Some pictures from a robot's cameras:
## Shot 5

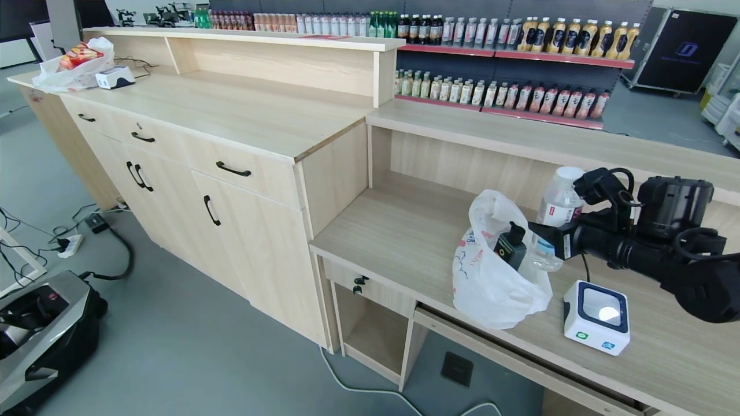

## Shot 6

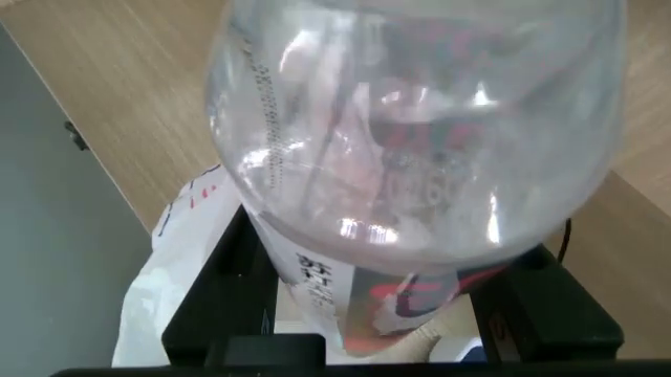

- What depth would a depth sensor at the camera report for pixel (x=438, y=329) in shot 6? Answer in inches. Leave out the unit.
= 12
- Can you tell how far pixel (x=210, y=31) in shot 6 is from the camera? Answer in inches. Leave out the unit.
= 16
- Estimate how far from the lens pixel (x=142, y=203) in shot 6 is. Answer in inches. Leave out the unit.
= 12
